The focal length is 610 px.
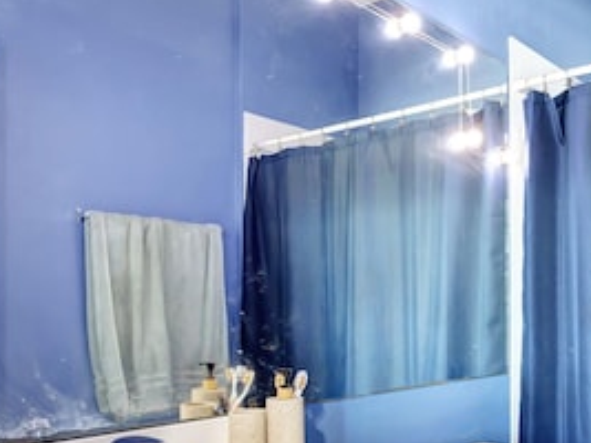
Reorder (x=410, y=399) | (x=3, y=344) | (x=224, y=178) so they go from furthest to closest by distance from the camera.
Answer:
(x=410, y=399)
(x=224, y=178)
(x=3, y=344)

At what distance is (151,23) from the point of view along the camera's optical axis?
1.24 m

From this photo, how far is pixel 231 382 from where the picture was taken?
1210mm

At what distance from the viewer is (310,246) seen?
142 centimetres

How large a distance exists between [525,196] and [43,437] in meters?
1.45

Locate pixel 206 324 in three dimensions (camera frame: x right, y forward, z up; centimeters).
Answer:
(-16, 121, -20)

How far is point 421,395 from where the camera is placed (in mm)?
1586

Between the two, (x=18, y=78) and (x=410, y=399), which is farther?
(x=410, y=399)

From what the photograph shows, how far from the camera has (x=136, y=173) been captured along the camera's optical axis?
46.7 inches

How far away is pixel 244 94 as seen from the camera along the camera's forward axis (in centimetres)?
136

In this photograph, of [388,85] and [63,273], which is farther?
[388,85]

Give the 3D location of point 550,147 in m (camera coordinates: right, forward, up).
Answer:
(0.80, 1.83, 0.24)

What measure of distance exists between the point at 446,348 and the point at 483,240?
387 mm

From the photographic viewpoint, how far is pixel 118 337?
1.12 metres

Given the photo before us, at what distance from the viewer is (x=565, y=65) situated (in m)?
2.21

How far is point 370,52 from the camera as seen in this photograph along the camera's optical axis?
161 cm

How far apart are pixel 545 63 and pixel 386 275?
43.2 inches

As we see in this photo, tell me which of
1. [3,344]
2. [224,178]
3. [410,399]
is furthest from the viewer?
[410,399]

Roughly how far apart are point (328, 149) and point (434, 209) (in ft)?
1.41

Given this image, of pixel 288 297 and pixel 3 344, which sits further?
pixel 288 297

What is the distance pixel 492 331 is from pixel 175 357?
3.54ft

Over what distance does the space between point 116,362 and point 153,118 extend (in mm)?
435

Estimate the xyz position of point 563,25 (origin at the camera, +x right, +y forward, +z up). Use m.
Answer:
(1.00, 2.23, 0.73)
